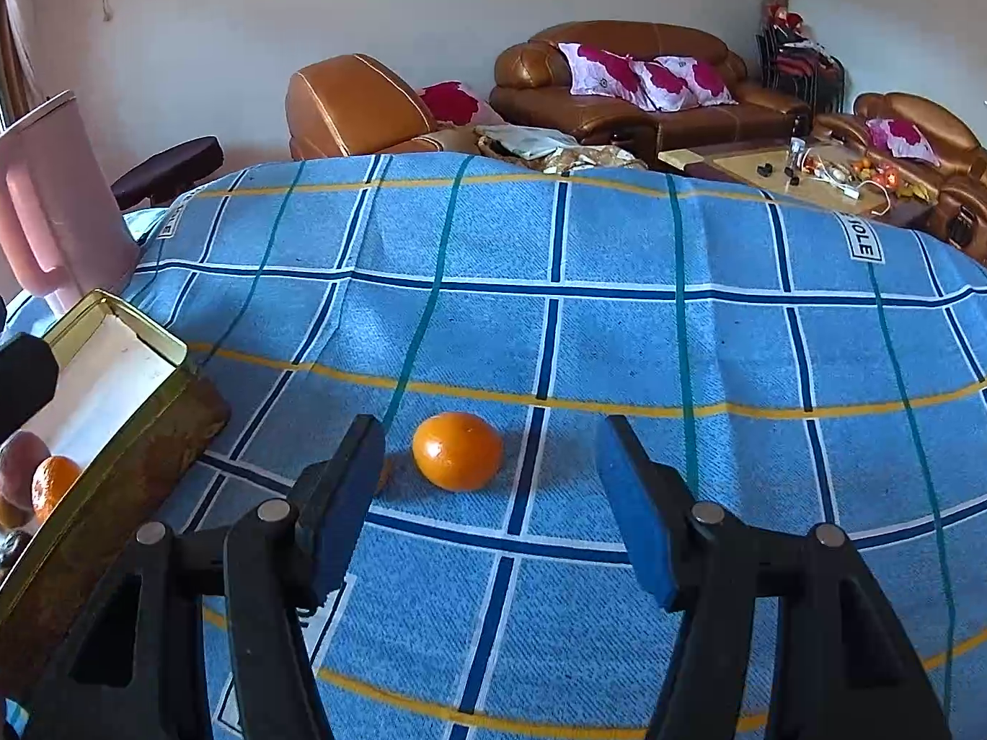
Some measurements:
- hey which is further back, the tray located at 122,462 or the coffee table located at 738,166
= coffee table
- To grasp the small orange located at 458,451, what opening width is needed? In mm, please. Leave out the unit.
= 41
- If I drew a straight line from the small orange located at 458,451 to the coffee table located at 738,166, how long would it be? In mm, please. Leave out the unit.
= 1545
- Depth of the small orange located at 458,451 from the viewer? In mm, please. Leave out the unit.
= 178
